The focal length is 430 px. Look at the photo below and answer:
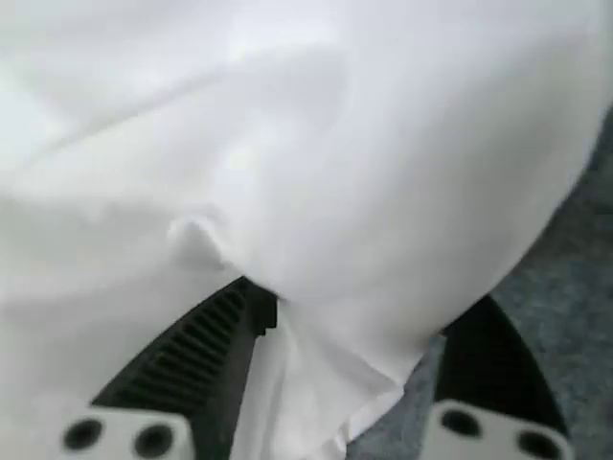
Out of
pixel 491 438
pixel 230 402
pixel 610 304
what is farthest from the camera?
pixel 610 304

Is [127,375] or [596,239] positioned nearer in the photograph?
[127,375]

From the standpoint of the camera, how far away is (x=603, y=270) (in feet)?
0.38

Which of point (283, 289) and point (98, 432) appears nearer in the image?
point (98, 432)

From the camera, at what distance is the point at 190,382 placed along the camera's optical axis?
0.09 m

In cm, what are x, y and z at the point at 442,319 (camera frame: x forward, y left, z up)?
(12.3, -4.0, -2.7)

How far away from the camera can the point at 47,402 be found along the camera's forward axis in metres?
0.15

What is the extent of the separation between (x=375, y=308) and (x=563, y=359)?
2.51 inches

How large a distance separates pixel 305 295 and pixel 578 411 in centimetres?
10.5

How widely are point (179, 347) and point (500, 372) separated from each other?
0.225 ft

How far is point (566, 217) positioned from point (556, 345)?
4.8 cm

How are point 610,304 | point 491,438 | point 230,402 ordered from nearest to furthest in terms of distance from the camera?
point 491,438
point 230,402
point 610,304

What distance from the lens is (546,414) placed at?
0.08 m

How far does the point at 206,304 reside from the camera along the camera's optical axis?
0.11 metres

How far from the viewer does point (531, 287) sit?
12.1cm

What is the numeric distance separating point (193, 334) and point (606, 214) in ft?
0.34

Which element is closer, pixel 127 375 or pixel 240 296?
pixel 127 375

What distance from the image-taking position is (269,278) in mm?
130

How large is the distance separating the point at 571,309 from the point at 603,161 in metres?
0.05

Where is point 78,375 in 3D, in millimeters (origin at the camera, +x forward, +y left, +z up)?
(148, 76, -51)

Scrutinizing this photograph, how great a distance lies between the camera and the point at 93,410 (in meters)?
0.08

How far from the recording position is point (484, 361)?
9.2 cm

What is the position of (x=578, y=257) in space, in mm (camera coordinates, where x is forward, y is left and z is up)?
(115, -73, -9)
